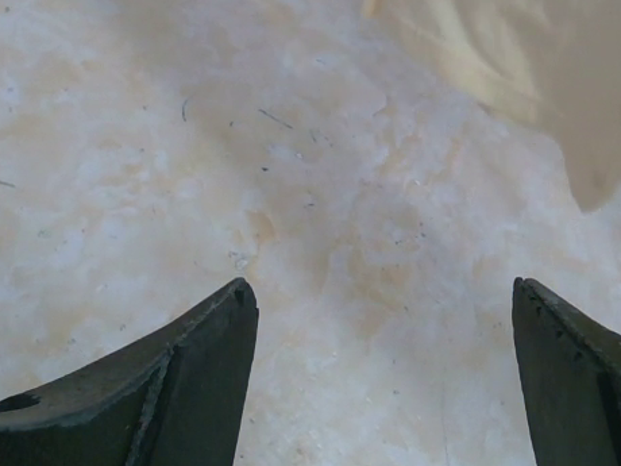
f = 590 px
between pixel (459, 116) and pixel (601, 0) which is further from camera Pixel (459, 116).
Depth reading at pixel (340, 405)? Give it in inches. 12.2 inches.
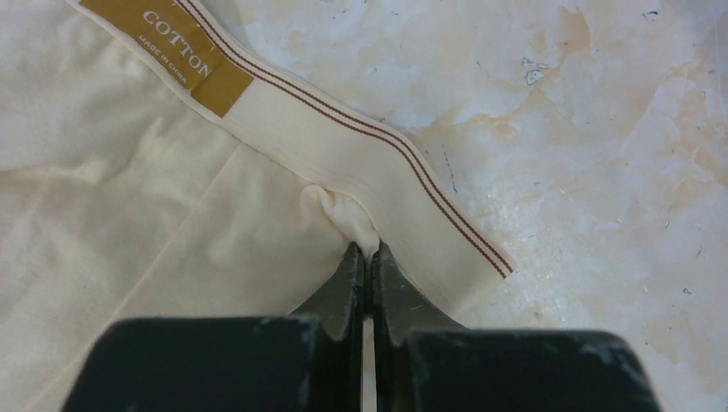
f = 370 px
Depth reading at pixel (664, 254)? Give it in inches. 6.1 inches.
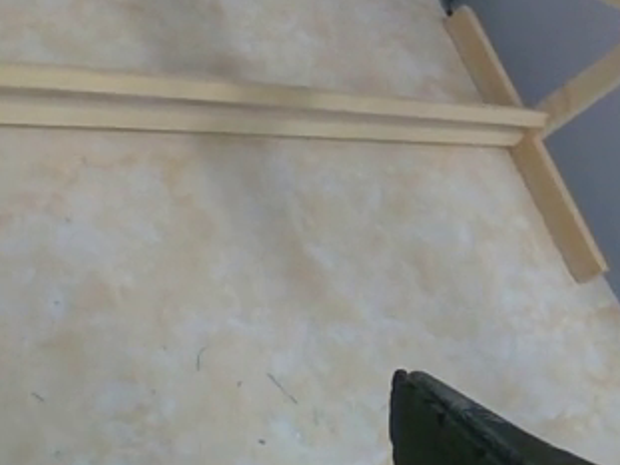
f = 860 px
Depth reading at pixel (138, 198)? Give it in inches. 20.4 inches.
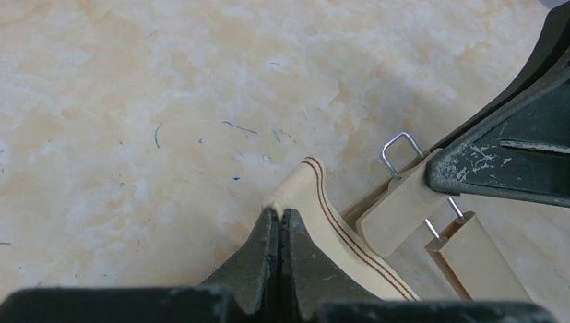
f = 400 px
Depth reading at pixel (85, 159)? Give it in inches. 9.5 inches.
